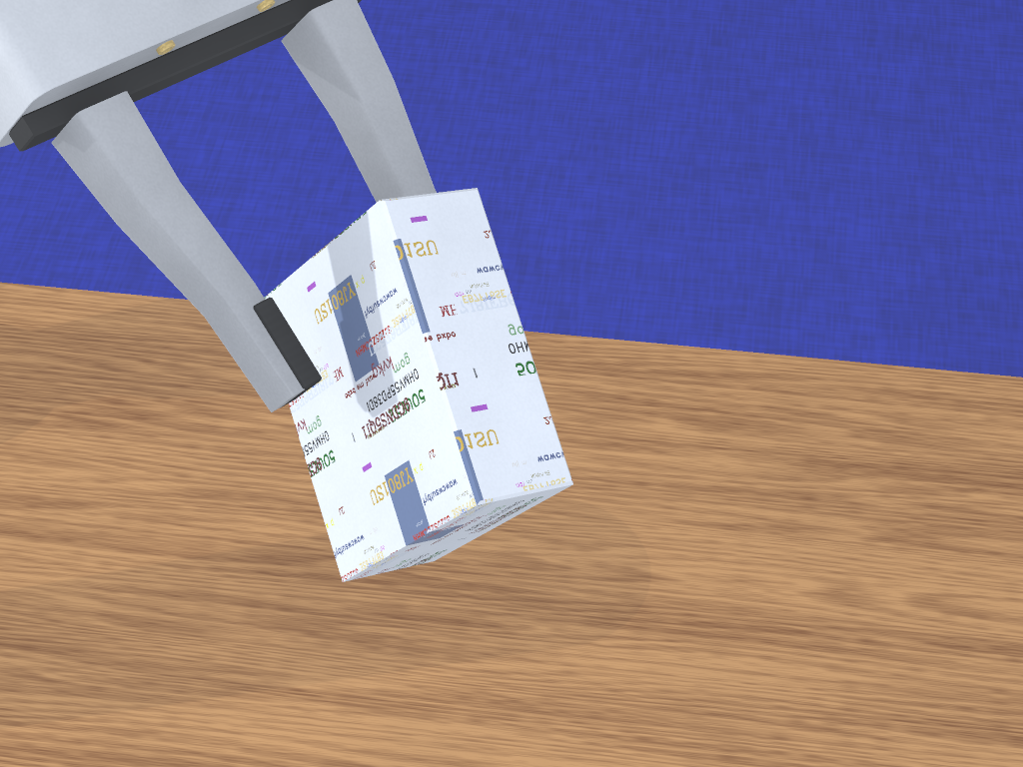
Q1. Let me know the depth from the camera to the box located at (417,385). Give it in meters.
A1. It's about 0.58 m away.

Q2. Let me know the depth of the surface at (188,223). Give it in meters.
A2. It's about 0.59 m away.

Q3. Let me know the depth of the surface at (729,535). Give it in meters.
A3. It's about 1.04 m away.

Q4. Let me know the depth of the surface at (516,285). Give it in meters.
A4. It's about 2.29 m away.

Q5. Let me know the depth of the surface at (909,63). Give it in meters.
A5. It's about 2.57 m away.

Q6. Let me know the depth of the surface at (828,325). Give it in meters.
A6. It's about 2.25 m away.

